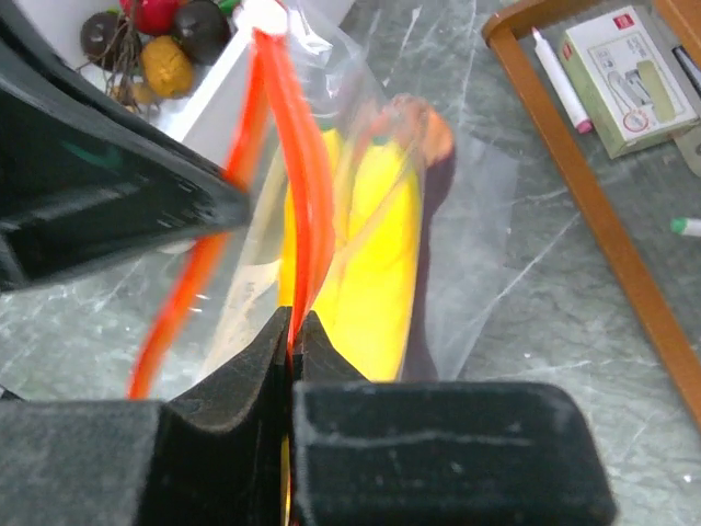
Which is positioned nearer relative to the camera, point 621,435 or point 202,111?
point 202,111

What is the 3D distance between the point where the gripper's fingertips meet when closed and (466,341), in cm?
29.3

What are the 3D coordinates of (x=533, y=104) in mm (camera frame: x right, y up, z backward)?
(160, 139, -428)

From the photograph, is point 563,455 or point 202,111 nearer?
point 563,455

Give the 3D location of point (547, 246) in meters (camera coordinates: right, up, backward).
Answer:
(0.167, 0.015, -0.420)

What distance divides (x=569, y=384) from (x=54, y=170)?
0.387m

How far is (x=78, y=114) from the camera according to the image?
135 millimetres

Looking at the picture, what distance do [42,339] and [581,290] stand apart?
537 mm

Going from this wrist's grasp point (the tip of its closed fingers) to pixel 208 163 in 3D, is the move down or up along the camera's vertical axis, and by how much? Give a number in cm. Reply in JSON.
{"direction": "up", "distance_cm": 5.4}

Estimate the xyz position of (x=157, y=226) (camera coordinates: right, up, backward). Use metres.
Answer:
(-0.068, 0.013, -0.162)

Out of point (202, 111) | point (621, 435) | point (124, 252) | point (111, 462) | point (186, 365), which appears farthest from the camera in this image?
point (186, 365)

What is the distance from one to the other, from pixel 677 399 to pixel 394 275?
282 mm

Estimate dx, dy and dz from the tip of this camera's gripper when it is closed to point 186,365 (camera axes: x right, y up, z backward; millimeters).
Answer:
(-143, -82, -305)

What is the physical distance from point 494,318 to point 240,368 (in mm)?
354

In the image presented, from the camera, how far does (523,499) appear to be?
29 millimetres

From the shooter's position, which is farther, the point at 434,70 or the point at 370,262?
the point at 434,70

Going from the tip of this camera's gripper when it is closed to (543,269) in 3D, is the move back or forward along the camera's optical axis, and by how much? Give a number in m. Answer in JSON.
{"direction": "forward", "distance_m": 0.268}

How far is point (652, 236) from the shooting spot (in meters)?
0.404

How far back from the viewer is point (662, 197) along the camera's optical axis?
0.409 metres

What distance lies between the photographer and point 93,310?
0.488 m

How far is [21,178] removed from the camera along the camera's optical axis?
0.466 ft

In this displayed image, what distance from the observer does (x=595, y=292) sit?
405 mm

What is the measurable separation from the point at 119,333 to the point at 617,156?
0.498 meters

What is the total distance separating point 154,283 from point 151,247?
346mm

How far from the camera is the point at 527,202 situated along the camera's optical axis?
43.2cm

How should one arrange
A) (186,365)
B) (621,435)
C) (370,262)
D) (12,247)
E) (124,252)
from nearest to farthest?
(12,247), (124,252), (370,262), (621,435), (186,365)

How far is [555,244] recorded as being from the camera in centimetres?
41.9
